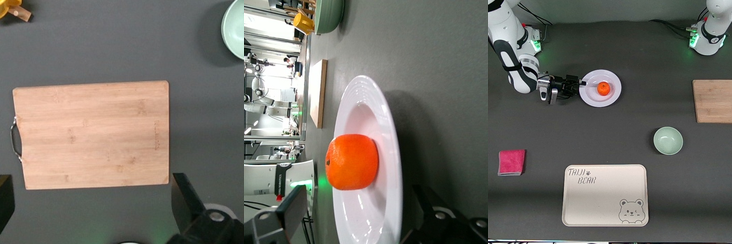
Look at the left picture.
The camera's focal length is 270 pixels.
The left/right displacement of the wooden board at 93,134 relative to the tool tip is 28 mm left.
The distance between the camera and the wooden board at 93,134 comes out to 594 mm.
